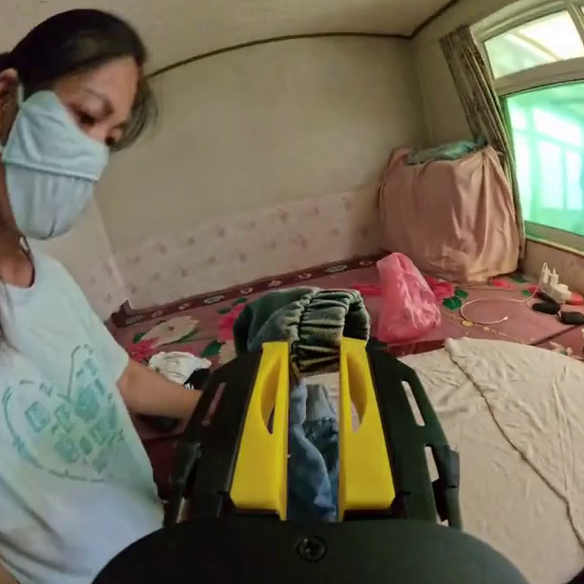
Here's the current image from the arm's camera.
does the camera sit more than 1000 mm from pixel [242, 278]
Yep
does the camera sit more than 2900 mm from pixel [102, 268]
Nope
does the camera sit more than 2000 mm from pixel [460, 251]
Nope
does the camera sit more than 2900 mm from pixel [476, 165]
Nope
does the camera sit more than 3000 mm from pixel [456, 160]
Nope
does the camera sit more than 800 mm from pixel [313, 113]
Yep
